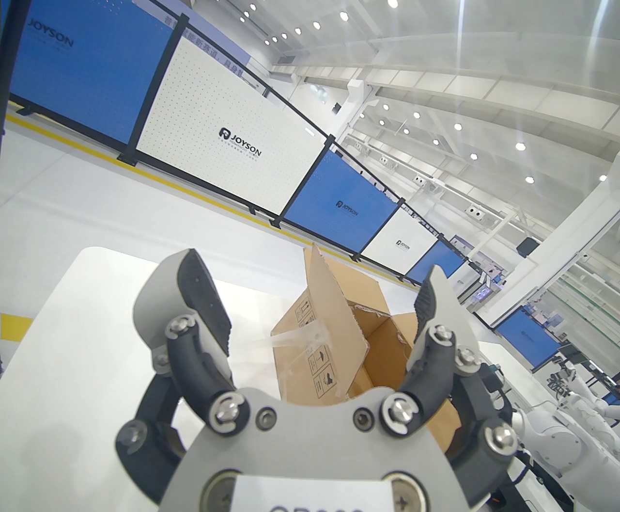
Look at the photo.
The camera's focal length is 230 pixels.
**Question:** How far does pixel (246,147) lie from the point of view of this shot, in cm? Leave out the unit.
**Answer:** 215.8

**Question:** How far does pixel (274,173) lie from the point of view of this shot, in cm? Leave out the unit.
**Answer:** 241.4

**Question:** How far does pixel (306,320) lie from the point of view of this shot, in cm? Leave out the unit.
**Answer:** 45.4

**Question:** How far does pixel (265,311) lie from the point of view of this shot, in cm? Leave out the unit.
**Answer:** 61.0

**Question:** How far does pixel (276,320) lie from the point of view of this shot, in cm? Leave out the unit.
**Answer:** 60.8

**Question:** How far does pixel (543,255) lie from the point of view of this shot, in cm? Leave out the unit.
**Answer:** 544.1

